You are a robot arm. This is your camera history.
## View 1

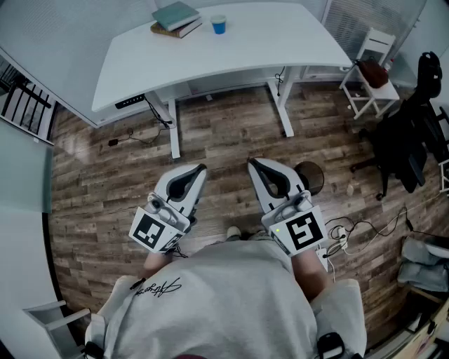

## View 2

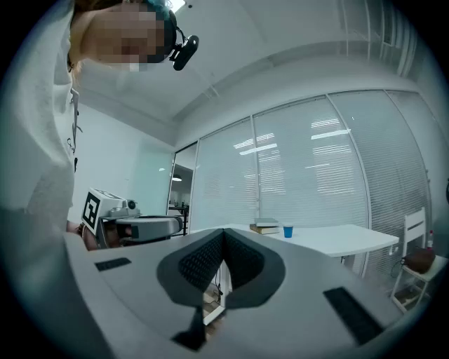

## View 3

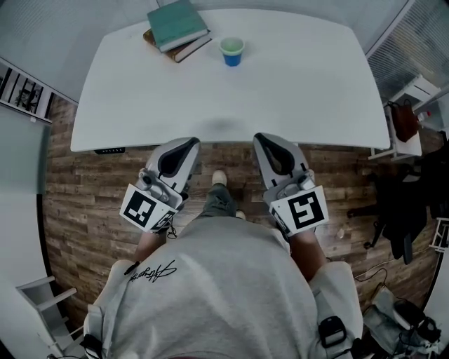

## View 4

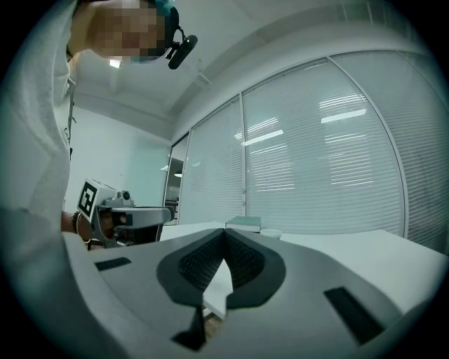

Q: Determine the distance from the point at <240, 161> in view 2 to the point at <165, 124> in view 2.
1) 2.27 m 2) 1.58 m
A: 1) 2.27 m
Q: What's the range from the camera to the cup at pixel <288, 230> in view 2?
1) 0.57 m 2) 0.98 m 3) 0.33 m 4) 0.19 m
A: 1) 0.57 m
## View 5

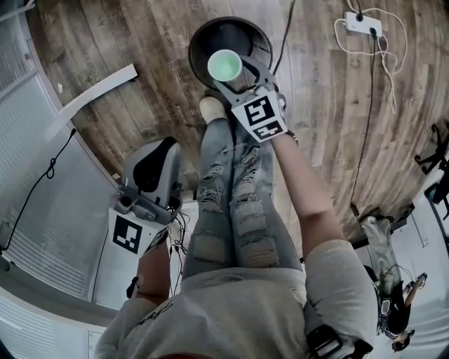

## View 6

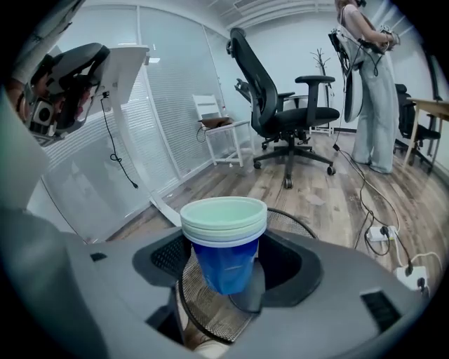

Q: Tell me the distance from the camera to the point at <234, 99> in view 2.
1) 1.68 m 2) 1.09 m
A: 1) 1.68 m
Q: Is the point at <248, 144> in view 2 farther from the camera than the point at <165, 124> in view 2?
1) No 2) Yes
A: 1) No
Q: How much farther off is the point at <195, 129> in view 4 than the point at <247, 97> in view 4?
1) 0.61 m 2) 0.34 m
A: 1) 0.61 m
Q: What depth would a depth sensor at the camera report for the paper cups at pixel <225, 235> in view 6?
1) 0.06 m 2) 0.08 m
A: 1) 0.06 m
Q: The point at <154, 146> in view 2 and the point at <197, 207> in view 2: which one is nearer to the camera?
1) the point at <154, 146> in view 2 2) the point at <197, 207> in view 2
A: 2) the point at <197, 207> in view 2
